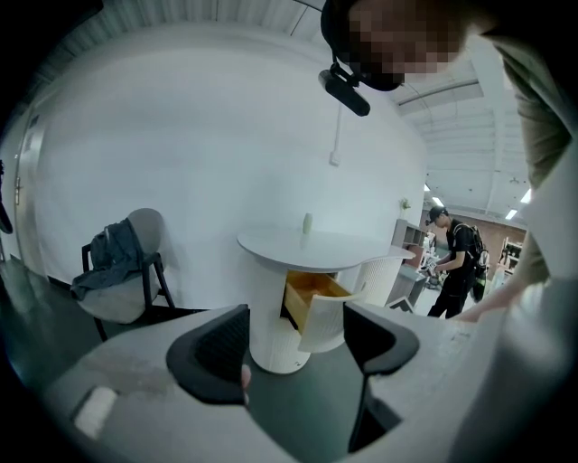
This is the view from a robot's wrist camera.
* **more distant: the table @ 311,250 or the spot at pixel 349,134:** The spot at pixel 349,134.
* **the spot at pixel 374,145 z-depth:** 42.5 inches.
* **shallower of the spot at pixel 296,325 and the spot at pixel 352,179:** The spot at pixel 296,325.
* **camera-to-spot at pixel 237,165 distance:** 28.6 inches.
* **the spot at pixel 226,260 z distance from camera:** 32.5 inches.
* **viewer distance to the spot at pixel 205,145:** 24.9 inches.
* **the spot at pixel 296,325–the table @ 311,250 distance:** 10.3 inches.
